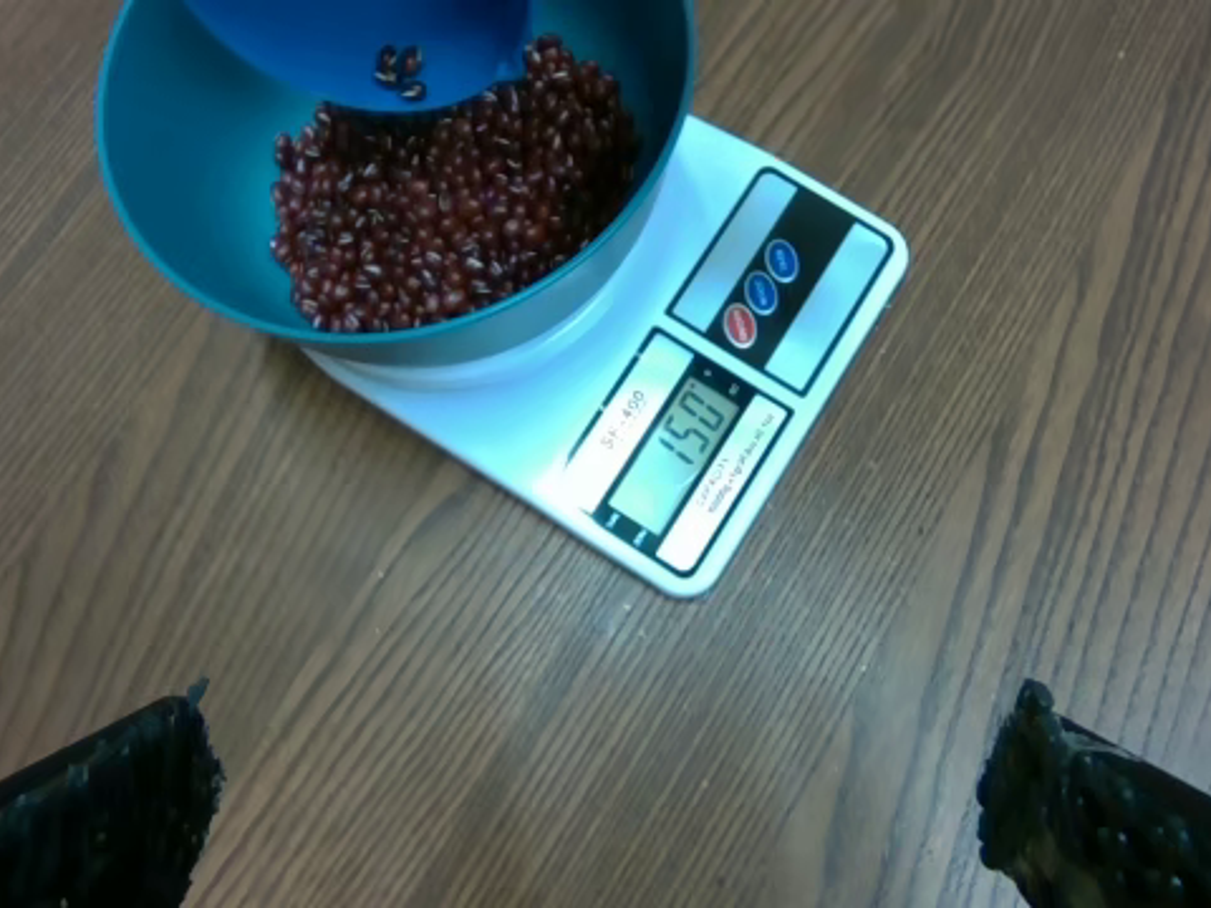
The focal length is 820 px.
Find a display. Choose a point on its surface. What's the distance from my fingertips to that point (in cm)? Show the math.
Where the fingertips would meet: pixel (606, 747), depth ≈ 9.5 cm
Display: pixel (695, 424), depth ≈ 27.6 cm
Ahead = object depth - fingertip depth = 27.6 - 9.5 = 18.1 cm
Right of the fingertips ≈ 2.8 cm
Down from the fingertips ≈ -4.5 cm
Straight-line distance = √(ahead² + right² + down²) = √(18.1² + 2.8² + (-4.5)²) = 18.9 cm
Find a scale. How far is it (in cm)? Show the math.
Position in the image: (631, 419)
Opposite edges: (501, 485), (720, 129)
Apparent size = √((720 - 501)² + (485 - 129)²) = 418 px
Physical size ≈ 15.2 cm
Distance from the camera = focal length · physical size / apparent size = 820 · 15.2 / 418 = 29.8 cm
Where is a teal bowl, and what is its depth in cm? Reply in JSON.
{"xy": [195, 112], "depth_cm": 25.6}
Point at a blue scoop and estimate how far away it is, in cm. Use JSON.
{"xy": [314, 41], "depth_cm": 24.7}
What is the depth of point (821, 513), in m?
0.281
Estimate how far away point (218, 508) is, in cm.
30.3
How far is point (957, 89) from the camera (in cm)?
31.9
